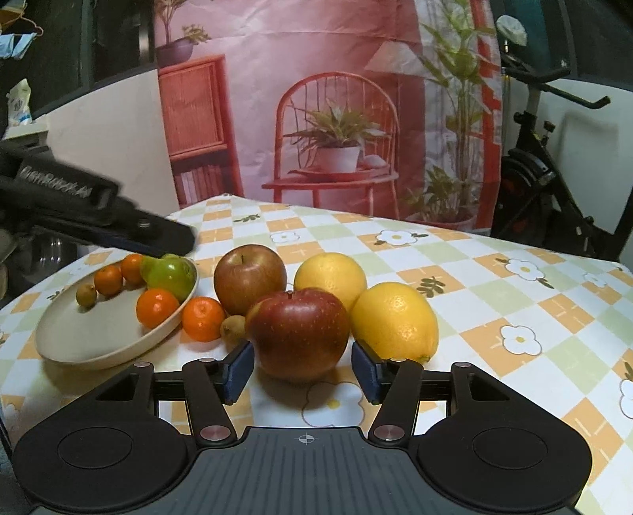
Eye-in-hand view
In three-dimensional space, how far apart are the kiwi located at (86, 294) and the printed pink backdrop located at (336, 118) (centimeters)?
It's about 82.7 centimetres.
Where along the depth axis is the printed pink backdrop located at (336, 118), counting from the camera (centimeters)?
81.8 centimetres from the camera.
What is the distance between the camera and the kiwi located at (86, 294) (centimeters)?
It's roughly 26.7 centimetres from the lens.
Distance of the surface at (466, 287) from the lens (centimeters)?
It's about 26.7 centimetres away.
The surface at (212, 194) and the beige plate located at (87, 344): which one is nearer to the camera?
Pretty sure it's the beige plate located at (87, 344).
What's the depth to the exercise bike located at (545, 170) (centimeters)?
80.7 centimetres.
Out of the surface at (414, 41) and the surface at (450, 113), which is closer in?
Looks like the surface at (414, 41).
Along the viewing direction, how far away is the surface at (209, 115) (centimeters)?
Maybe 74.2 centimetres.
